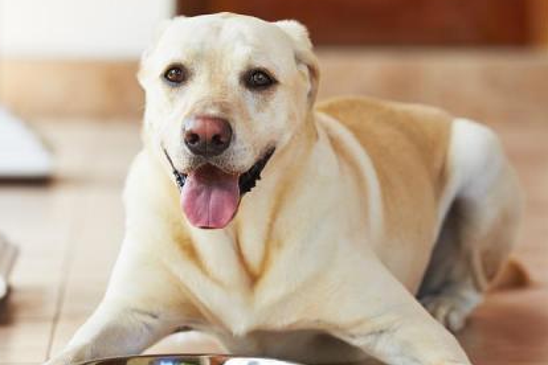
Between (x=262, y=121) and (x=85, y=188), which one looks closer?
(x=262, y=121)

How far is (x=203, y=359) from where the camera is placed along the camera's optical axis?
320cm

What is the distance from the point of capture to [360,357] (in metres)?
3.97

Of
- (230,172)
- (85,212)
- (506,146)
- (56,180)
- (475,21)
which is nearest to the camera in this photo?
(230,172)

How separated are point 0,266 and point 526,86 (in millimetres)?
7263

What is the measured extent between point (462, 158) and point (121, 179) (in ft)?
12.0

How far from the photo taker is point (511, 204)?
189 inches

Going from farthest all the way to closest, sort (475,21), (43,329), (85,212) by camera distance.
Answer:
(475,21) > (85,212) > (43,329)

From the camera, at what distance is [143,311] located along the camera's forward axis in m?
3.68

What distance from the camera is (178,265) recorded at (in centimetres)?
366

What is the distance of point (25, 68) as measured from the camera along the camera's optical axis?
460 inches

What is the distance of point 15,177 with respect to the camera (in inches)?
317

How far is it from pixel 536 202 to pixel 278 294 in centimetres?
392

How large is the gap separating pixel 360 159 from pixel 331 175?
373 mm

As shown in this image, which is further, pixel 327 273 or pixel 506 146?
pixel 506 146

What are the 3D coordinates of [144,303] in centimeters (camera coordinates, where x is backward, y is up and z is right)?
(-367, -21, -22)

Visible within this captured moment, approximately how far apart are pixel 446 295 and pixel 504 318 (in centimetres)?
13

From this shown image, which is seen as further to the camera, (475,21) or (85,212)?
(475,21)

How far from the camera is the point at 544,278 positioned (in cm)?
535

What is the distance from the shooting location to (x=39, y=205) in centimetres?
717

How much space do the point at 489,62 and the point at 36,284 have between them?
22.0ft

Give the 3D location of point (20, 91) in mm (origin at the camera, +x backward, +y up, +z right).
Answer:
(-11709, 499, -1394)

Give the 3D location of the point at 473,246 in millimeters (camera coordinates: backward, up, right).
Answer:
(-4744, -143, 442)
